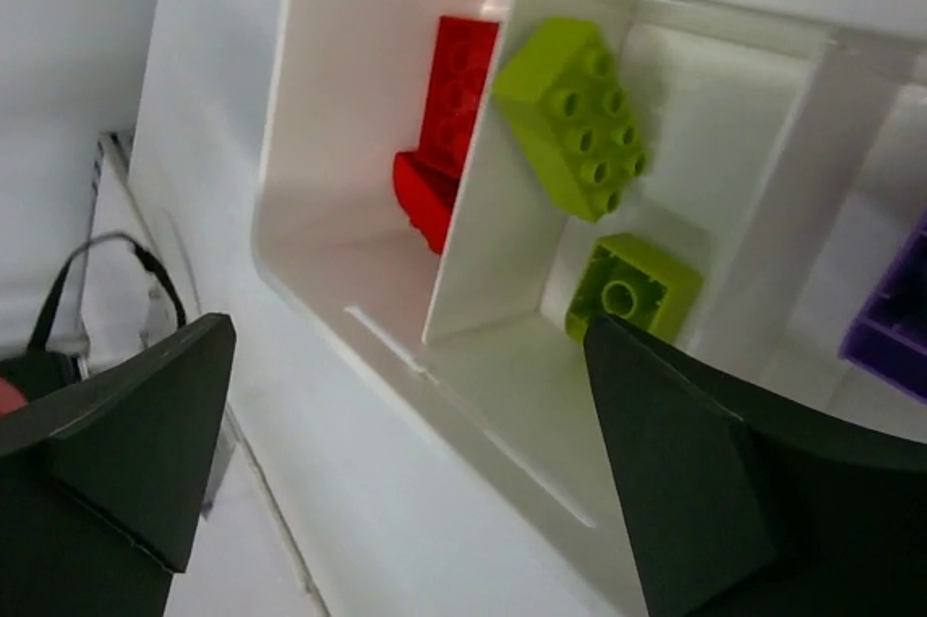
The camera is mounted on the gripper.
[request] Question for the scene: gripper goes 0.06 m ahead in its facing direction — is the red plastic brick at [464, 46] still beyond it? True or false?
[reply] True
[request] From the wrist camera view, is the red plastic brick at [464, 46] on the gripper's left side? True or false?
[reply] False
[request] you're the gripper. is the purple plastic brick at [885, 340] less than 0.2 m from your fingertips? True or false?
[reply] True
[request] fingertips—the long yellow-green plastic brick at [558, 94] distance, in m?
[reply] 0.084
